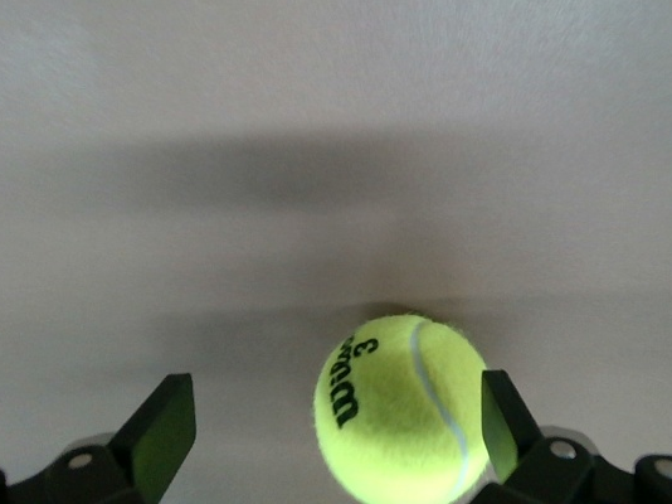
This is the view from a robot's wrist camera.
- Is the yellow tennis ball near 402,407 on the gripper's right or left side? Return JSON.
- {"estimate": "right"}
